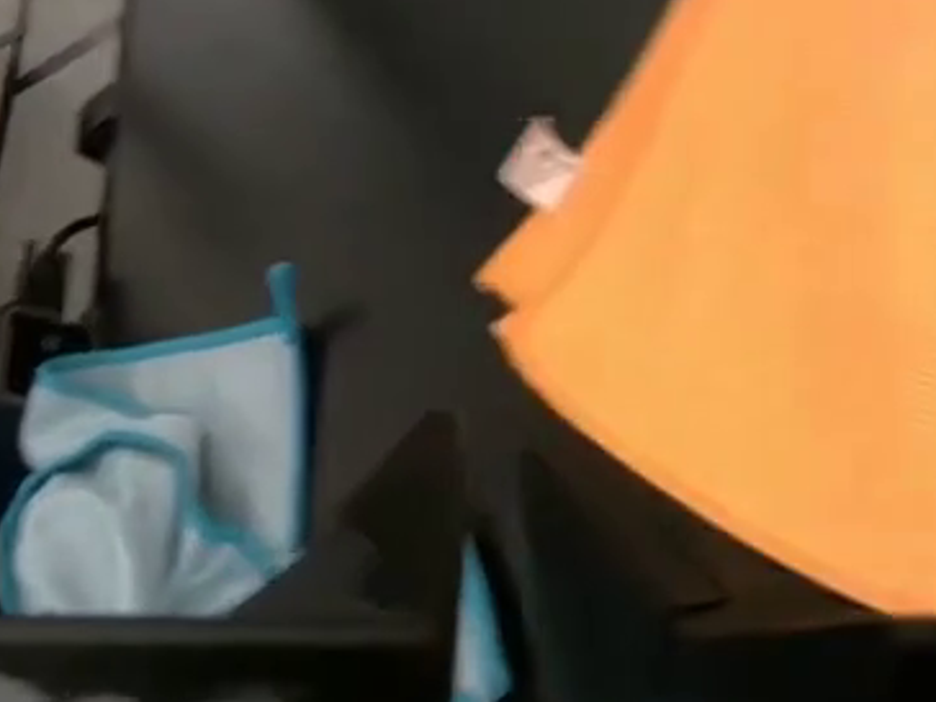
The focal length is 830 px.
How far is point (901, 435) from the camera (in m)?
0.192
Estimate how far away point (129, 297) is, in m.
0.380
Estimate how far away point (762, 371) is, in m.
0.214
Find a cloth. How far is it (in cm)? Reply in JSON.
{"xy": [155, 523], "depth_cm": 27.5}
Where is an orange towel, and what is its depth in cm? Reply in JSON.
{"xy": [857, 291], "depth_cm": 20.7}
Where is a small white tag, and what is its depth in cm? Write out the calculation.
Pixel: (538, 168)
Endpoints: (520, 199), (559, 138)
Apparent size = sqrt((559 - 520)**2 + (199 - 138)**2) = 72 px
Real size ~ 2.4 cm
Distance from the camera = focal length * real size / apparent size = 830 * 2.4 / 72 = 27.7 cm
